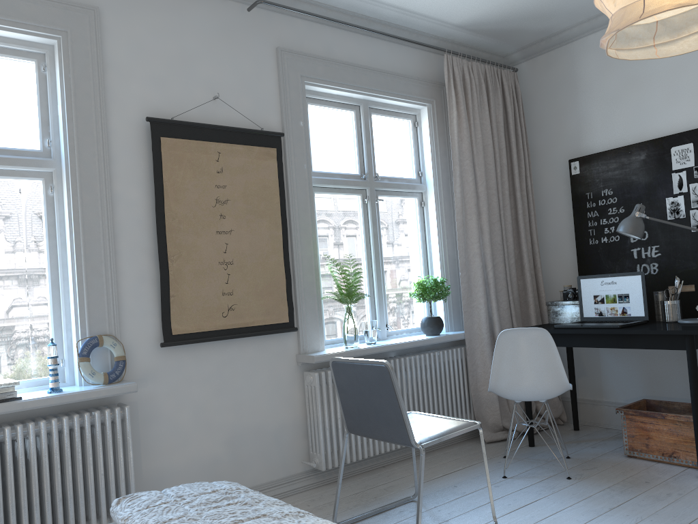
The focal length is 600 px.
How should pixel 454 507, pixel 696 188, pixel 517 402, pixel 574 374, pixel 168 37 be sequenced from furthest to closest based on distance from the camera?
pixel 574 374 > pixel 696 188 > pixel 517 402 > pixel 168 37 > pixel 454 507

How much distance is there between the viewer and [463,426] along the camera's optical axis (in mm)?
2661

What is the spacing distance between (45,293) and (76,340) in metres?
0.28

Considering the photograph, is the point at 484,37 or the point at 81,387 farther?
the point at 484,37

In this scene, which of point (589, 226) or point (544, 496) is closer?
point (544, 496)

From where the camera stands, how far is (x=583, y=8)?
3.97m

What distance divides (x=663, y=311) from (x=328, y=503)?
2259 mm

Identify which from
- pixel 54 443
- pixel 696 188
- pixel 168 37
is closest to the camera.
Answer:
pixel 54 443

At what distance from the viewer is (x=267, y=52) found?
11.4 feet

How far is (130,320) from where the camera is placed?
2.90 metres

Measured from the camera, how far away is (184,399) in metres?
3.04

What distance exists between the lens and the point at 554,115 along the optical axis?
4481mm

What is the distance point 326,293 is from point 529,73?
2.41 metres

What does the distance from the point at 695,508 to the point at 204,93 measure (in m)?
3.12

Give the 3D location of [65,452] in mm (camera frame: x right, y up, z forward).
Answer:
(-1197, -759, 2555)

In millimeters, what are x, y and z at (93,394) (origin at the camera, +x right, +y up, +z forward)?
(-1099, -522, 2596)

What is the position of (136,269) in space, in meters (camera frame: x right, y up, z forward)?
(-1.03, 0.02, 2.94)

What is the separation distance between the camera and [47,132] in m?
2.83

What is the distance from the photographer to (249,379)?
3.26 m

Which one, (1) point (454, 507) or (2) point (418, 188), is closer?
(1) point (454, 507)

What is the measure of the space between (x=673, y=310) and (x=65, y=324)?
3.32 m

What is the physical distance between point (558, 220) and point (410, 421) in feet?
7.67

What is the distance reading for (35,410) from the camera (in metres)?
2.63
